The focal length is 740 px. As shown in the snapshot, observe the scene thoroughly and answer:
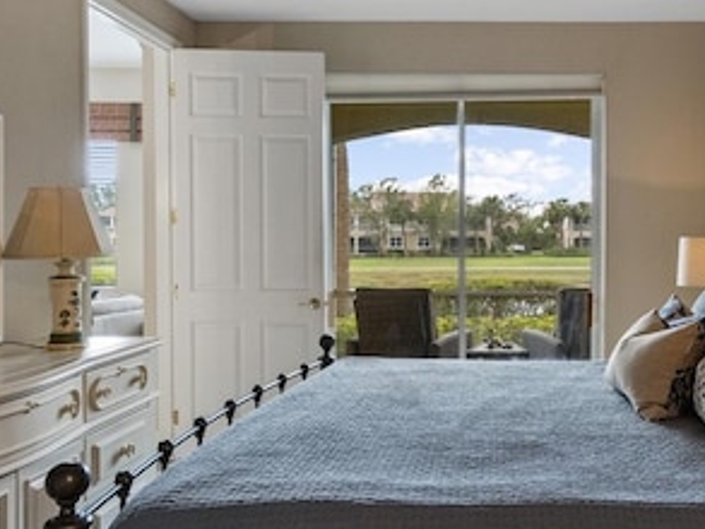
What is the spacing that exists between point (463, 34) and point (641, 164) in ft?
4.34

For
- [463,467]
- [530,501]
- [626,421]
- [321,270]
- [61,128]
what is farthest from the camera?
[321,270]

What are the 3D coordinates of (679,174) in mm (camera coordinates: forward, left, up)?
(4098, -1953, 540)

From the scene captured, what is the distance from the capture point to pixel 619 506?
1.29 m

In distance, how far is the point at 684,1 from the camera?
12.1ft

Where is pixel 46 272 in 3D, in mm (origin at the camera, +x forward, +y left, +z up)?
(3143, 1133, -27)

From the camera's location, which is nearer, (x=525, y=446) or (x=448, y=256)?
(x=525, y=446)

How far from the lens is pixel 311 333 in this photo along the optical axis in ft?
14.0

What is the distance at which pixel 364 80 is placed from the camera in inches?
179

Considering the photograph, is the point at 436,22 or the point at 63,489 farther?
the point at 436,22

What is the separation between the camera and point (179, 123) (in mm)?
4378

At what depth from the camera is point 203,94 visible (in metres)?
4.35

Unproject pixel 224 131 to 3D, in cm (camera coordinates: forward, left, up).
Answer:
(434, 68, 75)

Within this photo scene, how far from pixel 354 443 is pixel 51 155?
204 cm

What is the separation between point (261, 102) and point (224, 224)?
0.72m

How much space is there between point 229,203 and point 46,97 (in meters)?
1.32

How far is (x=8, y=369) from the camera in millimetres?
2443

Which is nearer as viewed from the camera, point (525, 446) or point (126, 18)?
point (525, 446)

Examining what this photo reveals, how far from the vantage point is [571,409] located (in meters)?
2.05

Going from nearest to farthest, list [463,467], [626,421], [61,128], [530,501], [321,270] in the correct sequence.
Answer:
[530,501] < [463,467] < [626,421] < [61,128] < [321,270]

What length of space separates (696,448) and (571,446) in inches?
11.5

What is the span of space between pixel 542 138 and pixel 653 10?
3.36 feet

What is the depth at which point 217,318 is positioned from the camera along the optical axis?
437 centimetres
